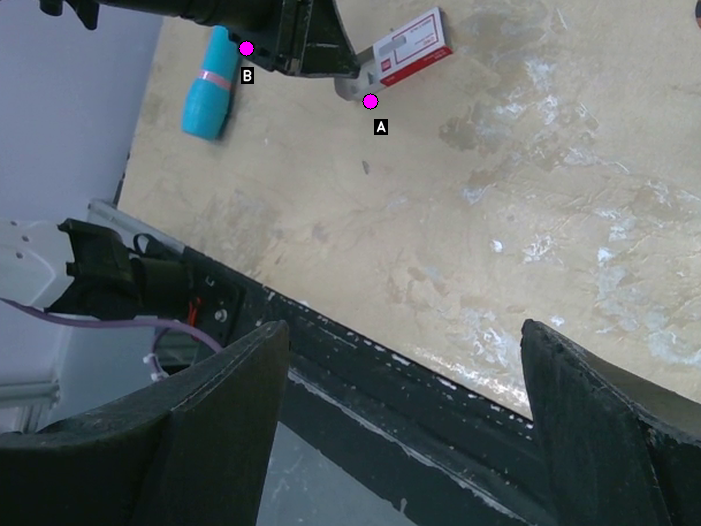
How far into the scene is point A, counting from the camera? 0.457 m.
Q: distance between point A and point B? 0.120 m.
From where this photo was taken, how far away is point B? 0.383 m.
